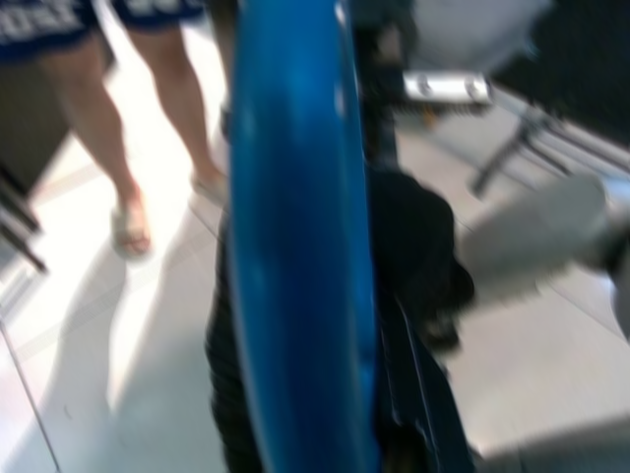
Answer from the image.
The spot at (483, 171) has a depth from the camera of 1.206 m.
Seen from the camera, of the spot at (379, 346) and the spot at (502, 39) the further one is the spot at (502, 39).
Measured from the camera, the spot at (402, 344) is 0.080 m away.
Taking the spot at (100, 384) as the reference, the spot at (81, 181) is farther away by 0.349 m.
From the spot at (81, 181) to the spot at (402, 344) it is 1.361 m.
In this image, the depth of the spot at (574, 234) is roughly 0.317 m.
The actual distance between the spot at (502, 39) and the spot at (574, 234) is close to 0.924 m.
